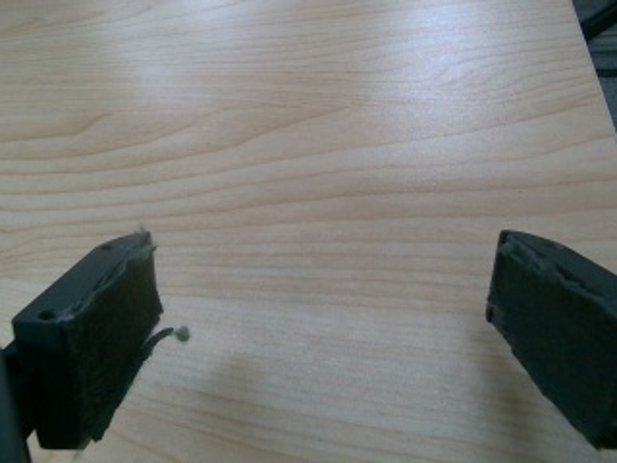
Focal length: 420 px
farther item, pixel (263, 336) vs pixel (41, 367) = pixel (263, 336)
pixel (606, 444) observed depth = 7 centimeters
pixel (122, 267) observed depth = 8 centimeters
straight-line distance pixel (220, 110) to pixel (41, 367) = 14 centimeters
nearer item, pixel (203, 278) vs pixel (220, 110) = pixel (203, 278)
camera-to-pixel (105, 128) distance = 18 centimeters
